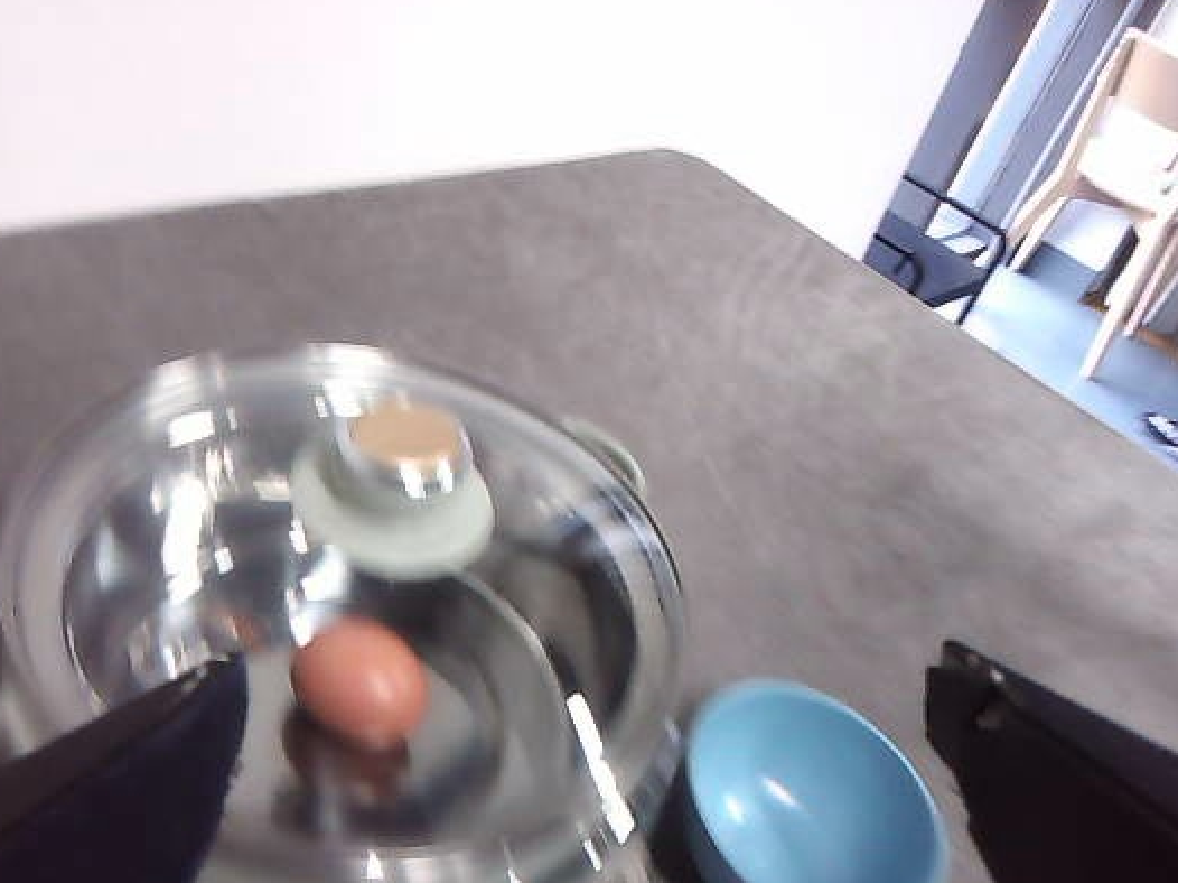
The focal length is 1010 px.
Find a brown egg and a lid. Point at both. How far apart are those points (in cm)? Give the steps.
Brown egg: pixel (359, 680), depth ≈ 41.3 cm
Lid: pixel (245, 505), depth ≈ 41.9 cm
Gap across the image ≈ 8.6 cm
Depth gap = 41.9 - 41.3 = 0.6 cm
Straight-line distance = √(gap across the image² + depth gap²) = √(8.6² + 0.6²) = 8.6 cm
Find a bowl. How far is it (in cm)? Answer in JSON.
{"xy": [811, 821], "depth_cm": 48.2}
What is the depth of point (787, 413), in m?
0.80
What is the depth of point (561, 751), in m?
0.42
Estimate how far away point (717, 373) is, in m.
0.81
